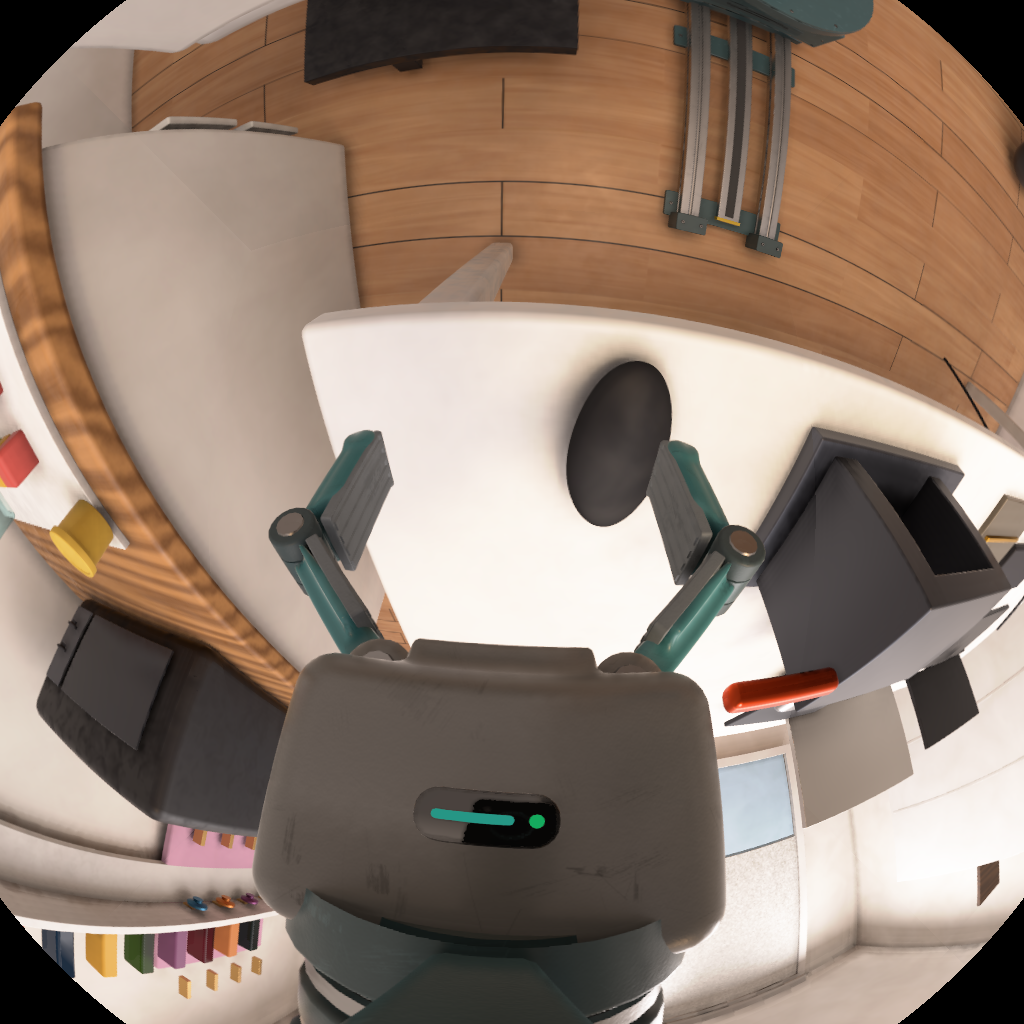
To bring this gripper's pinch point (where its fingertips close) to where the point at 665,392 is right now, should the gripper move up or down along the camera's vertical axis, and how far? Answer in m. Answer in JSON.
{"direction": "up", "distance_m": 0.039}

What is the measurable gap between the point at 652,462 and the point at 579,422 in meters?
0.047

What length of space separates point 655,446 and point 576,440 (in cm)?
4.2

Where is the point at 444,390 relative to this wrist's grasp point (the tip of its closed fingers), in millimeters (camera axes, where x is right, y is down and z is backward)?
(-38, -45, -58)

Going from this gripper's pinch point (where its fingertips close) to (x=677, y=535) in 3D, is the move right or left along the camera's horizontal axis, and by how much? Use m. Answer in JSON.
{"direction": "right", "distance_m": 0.047}

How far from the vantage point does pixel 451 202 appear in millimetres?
643

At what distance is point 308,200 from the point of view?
19.09 inches

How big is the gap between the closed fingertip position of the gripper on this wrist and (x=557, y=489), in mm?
104

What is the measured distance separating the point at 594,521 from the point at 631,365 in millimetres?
96

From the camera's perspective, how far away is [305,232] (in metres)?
0.513

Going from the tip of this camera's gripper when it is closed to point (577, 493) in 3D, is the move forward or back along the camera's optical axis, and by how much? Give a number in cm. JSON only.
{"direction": "forward", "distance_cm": 7.1}

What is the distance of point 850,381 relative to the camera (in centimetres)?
15.9

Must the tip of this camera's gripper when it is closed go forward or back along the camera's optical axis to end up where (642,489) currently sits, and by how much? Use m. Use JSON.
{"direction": "forward", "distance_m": 0.073}

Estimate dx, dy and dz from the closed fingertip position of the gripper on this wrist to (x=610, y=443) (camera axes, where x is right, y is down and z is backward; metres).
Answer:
(0.045, -0.014, -0.045)

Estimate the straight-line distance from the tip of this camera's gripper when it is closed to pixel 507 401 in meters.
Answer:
0.072

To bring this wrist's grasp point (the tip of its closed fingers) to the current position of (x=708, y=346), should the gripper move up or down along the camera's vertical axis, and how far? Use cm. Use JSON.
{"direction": "up", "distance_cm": 6.4}

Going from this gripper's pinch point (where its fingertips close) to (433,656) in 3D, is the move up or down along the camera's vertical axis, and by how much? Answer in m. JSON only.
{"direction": "down", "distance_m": 0.043}

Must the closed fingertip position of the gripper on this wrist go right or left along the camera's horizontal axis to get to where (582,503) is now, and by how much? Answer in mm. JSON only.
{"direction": "right", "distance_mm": 36}

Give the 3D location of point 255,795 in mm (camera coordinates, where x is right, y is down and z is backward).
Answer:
(-507, 560, -497)

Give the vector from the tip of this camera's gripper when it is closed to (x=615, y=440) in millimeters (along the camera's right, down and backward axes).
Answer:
(47, -16, -44)
